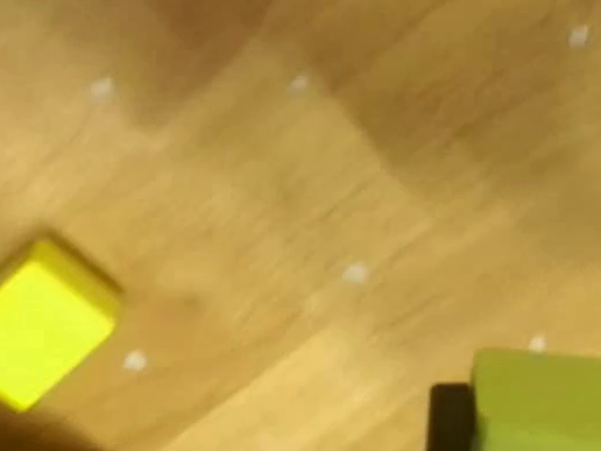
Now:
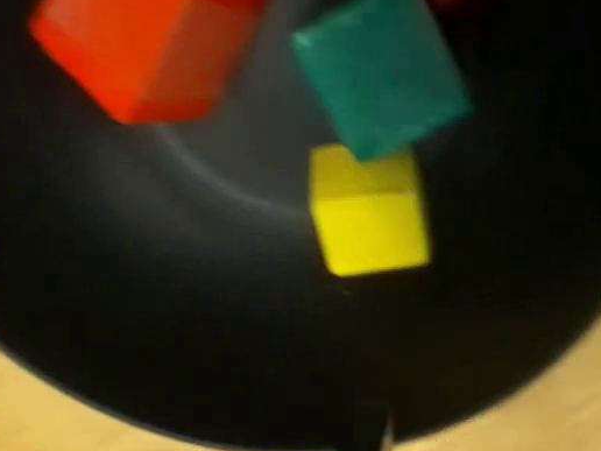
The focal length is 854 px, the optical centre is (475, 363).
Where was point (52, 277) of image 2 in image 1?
out of view
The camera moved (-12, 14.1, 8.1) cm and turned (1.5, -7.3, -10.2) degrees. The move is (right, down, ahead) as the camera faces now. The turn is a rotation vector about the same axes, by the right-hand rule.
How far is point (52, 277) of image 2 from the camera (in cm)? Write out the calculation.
In image 1: out of view, so can't triangulate
Depth by eye: about 21.9 cm
